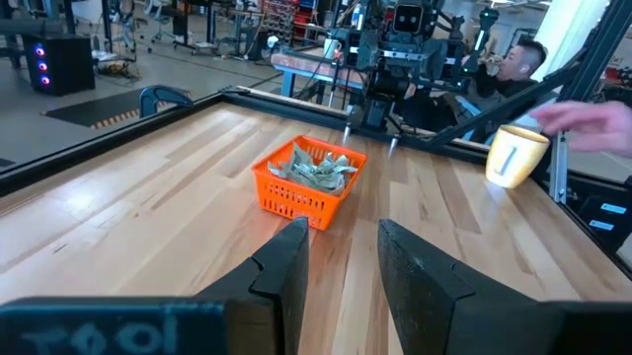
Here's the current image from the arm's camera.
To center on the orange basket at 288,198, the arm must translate left.
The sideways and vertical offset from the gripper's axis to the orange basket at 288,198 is 4.5 cm left and 9.1 cm down.
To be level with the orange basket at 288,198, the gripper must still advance 24.3 cm.
